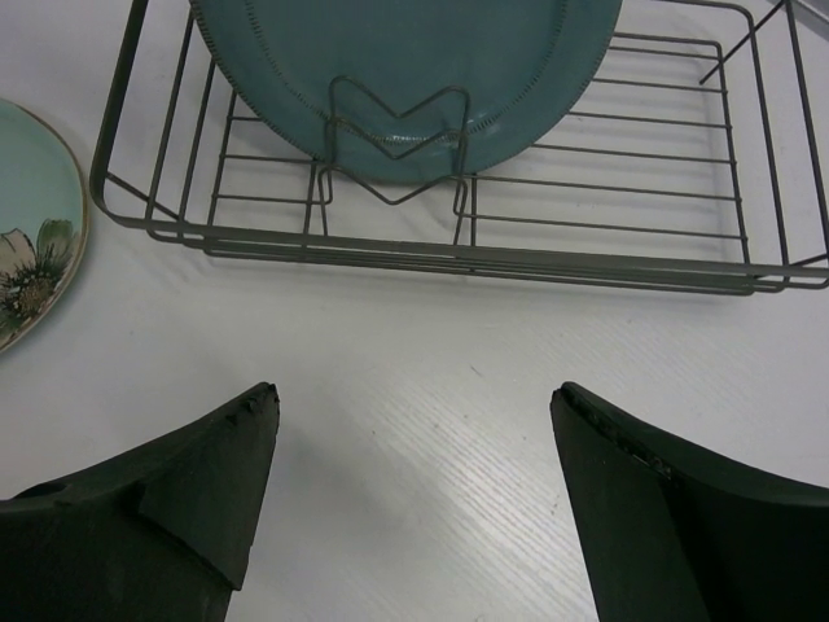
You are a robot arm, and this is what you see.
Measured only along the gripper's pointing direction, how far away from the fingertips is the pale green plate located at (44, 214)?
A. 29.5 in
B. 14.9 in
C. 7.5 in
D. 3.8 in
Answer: C. 7.5 in
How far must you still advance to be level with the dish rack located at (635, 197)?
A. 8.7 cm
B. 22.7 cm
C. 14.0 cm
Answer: B. 22.7 cm
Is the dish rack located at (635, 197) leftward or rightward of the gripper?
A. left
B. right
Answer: B. right
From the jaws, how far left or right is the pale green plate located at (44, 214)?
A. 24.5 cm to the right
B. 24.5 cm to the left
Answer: B. 24.5 cm to the left
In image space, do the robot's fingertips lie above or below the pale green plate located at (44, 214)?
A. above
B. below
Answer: B. below
